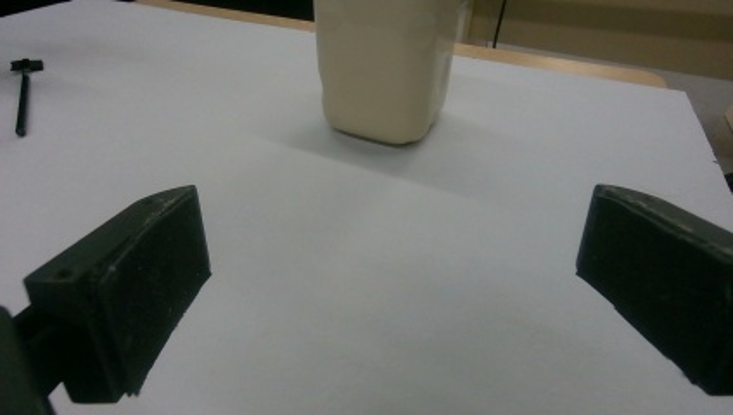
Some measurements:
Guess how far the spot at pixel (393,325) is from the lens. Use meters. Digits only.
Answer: 0.170
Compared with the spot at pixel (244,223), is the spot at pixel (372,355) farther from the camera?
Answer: no
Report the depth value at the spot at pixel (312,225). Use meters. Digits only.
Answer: 0.218
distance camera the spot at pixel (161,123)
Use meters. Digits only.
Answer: 0.303
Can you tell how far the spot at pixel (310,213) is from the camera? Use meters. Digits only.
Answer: 0.226
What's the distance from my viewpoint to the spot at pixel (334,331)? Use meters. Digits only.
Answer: 0.168
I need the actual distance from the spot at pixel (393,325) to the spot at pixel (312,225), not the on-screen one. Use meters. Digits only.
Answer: 0.078
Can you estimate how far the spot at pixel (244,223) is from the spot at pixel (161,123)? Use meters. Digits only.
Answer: 0.148
